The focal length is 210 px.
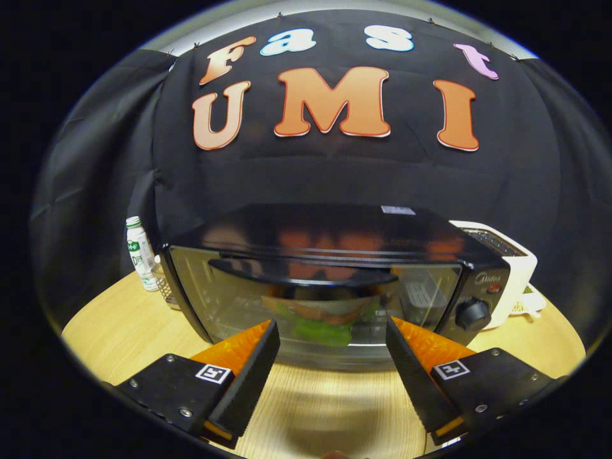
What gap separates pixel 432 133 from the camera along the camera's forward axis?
1.473 ft

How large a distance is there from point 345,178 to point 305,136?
183 mm

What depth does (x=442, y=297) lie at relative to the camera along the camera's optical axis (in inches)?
4.86

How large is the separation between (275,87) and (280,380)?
790mm

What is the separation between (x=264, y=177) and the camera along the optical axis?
61.1 cm

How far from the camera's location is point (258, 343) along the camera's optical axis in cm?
10.6

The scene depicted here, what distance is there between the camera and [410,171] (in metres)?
0.501

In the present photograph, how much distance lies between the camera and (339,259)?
5.14 inches

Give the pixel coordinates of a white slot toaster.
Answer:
(512, 259)

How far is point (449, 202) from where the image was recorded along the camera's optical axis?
0.495 m

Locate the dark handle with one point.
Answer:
(301, 274)

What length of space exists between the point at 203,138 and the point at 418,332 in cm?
82.7

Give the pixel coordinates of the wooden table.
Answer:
(129, 319)

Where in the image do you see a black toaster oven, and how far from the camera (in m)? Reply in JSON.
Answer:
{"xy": [333, 242], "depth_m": 0.158}

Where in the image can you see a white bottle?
(138, 252)

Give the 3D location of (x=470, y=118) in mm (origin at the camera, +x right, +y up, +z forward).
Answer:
(478, 402, 392)

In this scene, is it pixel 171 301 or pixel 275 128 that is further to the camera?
pixel 275 128

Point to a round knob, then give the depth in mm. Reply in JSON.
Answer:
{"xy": [473, 313], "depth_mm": 108}

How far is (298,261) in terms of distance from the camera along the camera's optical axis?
13.4cm

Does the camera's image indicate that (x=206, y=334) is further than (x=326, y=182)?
No

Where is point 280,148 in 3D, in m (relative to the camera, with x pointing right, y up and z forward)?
(-0.080, 0.274, 0.571)

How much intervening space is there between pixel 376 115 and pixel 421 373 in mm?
619

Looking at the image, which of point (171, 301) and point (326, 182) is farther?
point (326, 182)
